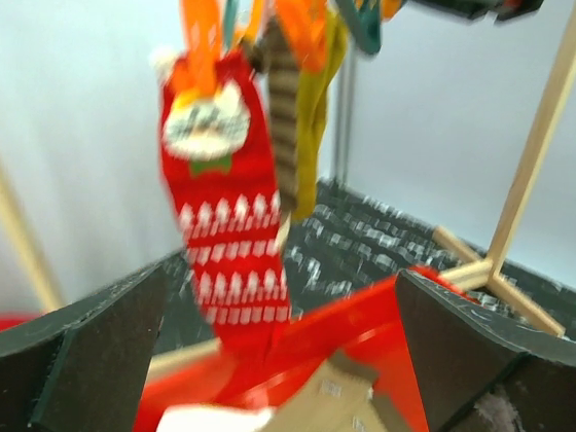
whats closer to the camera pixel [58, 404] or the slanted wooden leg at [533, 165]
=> Pixel [58, 404].
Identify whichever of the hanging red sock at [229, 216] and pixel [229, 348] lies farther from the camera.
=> Pixel [229, 348].
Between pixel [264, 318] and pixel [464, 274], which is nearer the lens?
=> Pixel [264, 318].
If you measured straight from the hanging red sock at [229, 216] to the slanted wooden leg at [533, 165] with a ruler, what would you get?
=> 432 millimeters.
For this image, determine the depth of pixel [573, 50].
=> 451 millimeters.
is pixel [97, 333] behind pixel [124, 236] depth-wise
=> No.
